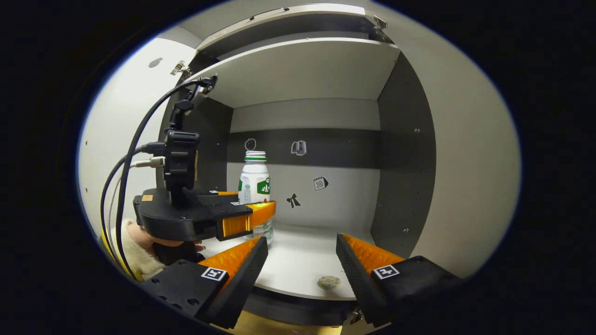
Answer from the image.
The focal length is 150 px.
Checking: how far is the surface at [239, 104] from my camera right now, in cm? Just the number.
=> 42.4
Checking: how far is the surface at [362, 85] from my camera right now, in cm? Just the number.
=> 27.6
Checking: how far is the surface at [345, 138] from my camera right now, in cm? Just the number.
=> 36.1
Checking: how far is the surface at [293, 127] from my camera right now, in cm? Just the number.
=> 39.6
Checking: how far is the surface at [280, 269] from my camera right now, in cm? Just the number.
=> 21.8
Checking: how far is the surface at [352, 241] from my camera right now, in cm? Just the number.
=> 12.1
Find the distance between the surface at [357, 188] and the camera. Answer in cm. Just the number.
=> 36.1
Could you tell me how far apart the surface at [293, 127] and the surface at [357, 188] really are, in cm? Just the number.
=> 25.2
